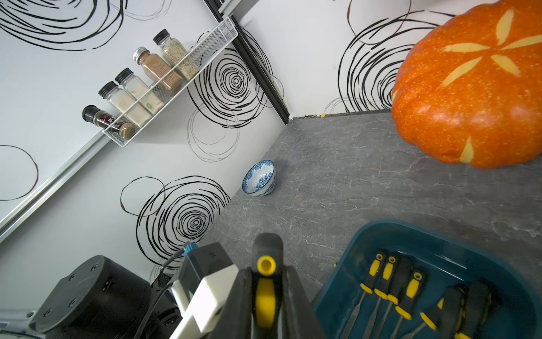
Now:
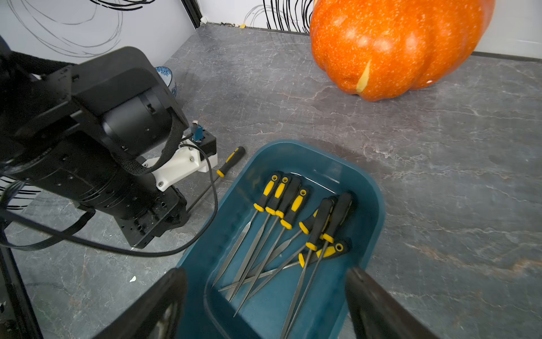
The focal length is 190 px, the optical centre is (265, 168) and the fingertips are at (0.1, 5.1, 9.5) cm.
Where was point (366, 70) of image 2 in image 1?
[468, 145]
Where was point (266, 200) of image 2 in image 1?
[373, 281]
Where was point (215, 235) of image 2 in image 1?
[325, 315]
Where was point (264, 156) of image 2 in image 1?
[365, 234]
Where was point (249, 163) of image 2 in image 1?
[352, 243]
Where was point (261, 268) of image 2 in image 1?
out of view
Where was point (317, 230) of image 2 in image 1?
[449, 328]
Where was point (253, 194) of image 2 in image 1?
[358, 273]
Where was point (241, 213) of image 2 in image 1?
[348, 292]
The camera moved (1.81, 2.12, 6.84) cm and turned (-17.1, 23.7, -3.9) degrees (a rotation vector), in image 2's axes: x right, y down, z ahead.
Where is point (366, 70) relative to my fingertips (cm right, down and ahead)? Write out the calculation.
Match in image 1: (468, 145)
Lens distortion: small, but non-square pixels can throw off triangulation
Depth ≈ 25.3 cm
Right of the camera ≈ 13.5 cm
Down from the camera ≈ -12.2 cm
Offset = (right, down, depth) - fingertips = (13.5, -12.2, 25.3) - (0.1, 5.1, 9.5) = (13.4, -17.3, 15.8) cm
Would the fingertips close on that exact spot? no
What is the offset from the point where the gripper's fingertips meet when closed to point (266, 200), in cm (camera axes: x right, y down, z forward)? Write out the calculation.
Match in image 1: (373, 281)
Lens distortion: small
Without the rotation = (373, 281) rotated by (17.1, -23.7, 3.9) degrees = (274, 209)
Disparity in y = 209 - 200 = 9 px, too small to triangulate
Depth ≈ 27.8 cm
Right of the camera ≈ 0.1 cm
Down from the camera ≈ 4.4 cm
Offset = (right, down, depth) - fingertips = (0.1, 4.4, 27.8) - (0.1, 5.1, 9.5) = (0.0, -0.7, 18.3) cm
Would the fingertips close on that exact spot? no
